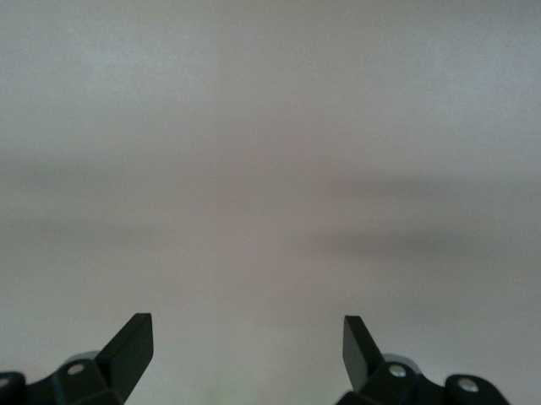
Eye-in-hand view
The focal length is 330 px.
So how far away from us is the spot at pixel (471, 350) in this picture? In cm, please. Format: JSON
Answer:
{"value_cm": 56.8}
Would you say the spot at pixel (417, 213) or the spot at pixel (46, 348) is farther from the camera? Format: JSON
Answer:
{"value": "spot at pixel (46, 348)"}
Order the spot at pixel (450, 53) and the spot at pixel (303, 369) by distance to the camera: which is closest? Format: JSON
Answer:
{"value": "spot at pixel (450, 53)"}
